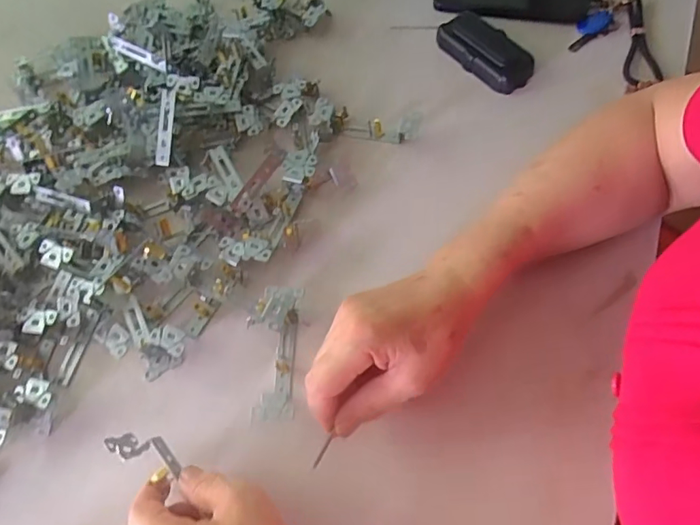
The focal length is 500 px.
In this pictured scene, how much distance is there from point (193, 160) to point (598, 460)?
1.450 ft

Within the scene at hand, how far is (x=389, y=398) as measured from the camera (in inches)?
13.18

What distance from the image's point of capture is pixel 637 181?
36.6 centimetres

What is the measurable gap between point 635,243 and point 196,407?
0.39 metres

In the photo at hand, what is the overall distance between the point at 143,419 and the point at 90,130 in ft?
1.01

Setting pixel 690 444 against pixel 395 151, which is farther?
pixel 395 151

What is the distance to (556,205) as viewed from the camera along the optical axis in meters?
0.37

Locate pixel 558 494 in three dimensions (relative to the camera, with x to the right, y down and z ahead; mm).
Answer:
(149, 165, 347)

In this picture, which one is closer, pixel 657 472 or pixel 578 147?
pixel 657 472

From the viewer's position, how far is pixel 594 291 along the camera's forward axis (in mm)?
396

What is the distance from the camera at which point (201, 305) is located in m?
0.43

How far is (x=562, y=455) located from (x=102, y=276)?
39.7 centimetres

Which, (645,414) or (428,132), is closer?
(645,414)

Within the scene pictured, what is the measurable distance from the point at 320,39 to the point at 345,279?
0.30 metres

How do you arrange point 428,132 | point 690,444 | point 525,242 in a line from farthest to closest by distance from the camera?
1. point 428,132
2. point 525,242
3. point 690,444

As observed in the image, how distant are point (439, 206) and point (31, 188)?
38.1 centimetres

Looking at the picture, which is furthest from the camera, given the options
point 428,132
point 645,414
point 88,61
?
point 88,61

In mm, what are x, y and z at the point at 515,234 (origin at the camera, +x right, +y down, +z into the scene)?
(122, -20, 358)

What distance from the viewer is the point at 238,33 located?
523 millimetres

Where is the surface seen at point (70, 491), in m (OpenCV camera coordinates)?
(-0.214, 0.175, 0.393)

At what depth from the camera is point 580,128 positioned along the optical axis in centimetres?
38.7

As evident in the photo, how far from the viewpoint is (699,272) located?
26.5 cm

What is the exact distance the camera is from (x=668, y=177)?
375 mm
